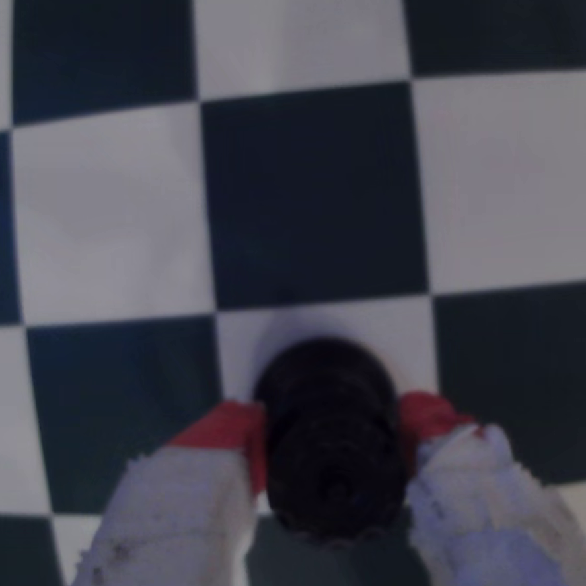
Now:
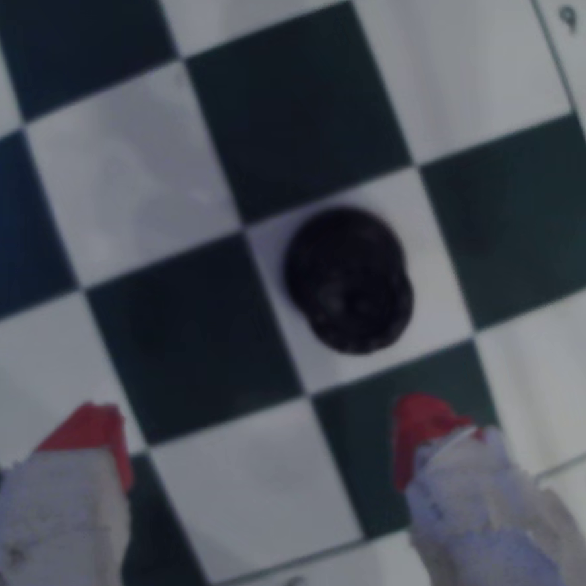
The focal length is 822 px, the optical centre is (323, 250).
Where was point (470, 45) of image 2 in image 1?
out of view
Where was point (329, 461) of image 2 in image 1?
out of view
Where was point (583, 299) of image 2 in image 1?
out of view
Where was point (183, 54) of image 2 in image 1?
out of view
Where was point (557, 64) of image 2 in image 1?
out of view
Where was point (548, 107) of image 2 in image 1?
out of view
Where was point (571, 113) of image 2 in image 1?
out of view
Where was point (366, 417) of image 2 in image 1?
out of view
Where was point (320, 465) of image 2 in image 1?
out of view
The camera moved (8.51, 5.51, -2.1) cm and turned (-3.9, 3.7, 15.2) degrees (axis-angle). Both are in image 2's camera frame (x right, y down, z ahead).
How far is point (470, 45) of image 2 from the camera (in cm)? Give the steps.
In image 1: out of view, so can't triangulate
Estimated depth ≈ 16.0 cm
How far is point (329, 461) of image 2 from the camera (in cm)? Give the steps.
In image 1: out of view, so can't triangulate
Estimated depth ≈ 16.7 cm
